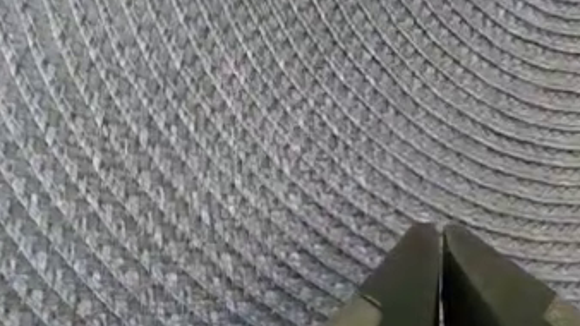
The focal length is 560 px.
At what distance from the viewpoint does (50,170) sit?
4.93 inches

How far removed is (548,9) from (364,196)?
0.08 meters

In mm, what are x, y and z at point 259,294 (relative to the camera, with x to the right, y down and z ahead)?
(-6, 29, 129)

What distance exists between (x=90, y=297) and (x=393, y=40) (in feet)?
0.30

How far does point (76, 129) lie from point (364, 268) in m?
0.07

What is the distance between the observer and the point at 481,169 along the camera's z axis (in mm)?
142

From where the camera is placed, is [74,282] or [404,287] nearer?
[404,287]

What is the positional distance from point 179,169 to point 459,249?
67mm

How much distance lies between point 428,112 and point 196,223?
6.3 cm

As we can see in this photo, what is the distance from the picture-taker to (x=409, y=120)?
0.462 ft

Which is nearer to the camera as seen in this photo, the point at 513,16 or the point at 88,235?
the point at 88,235

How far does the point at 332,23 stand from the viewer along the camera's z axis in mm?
140

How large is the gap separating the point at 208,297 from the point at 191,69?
52mm

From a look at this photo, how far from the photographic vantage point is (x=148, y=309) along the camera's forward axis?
12.4 cm

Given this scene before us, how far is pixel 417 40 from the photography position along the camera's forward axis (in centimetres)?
14.5

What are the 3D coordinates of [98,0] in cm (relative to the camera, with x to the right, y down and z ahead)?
(-4.2, -3.6, 13.1)

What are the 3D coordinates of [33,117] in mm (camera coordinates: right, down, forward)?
(-52, -10, 126)

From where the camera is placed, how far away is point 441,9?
14.7 centimetres

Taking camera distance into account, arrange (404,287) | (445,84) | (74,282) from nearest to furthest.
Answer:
(404,287) < (74,282) < (445,84)

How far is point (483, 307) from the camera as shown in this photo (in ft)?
0.23

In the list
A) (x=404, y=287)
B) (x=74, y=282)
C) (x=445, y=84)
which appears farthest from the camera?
(x=445, y=84)

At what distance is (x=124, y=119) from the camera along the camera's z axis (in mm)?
129

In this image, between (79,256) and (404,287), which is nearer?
(404,287)
